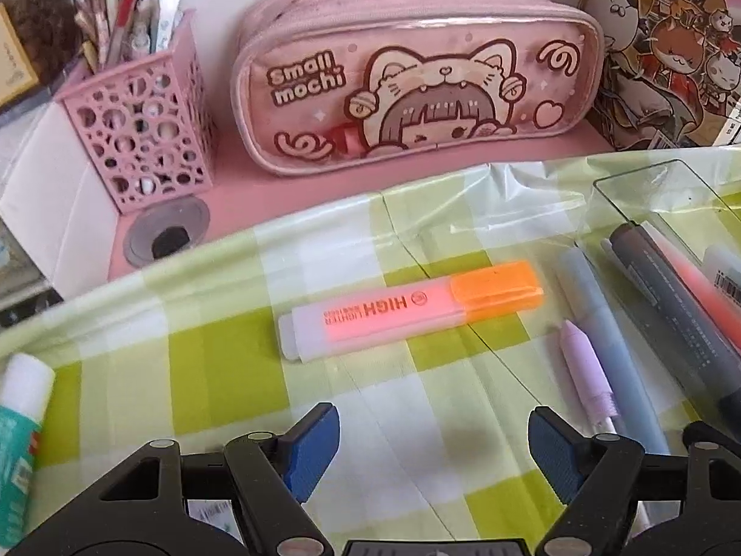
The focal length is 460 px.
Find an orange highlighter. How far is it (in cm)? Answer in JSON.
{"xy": [414, 311], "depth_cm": 19.5}
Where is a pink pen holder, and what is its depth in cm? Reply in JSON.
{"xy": [144, 139], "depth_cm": 20.6}
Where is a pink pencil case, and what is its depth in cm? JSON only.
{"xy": [420, 90], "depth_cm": 22.3}
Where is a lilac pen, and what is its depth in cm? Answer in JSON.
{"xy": [587, 369], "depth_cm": 18.5}
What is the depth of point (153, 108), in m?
0.194
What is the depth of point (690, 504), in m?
0.067
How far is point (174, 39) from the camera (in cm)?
17.6
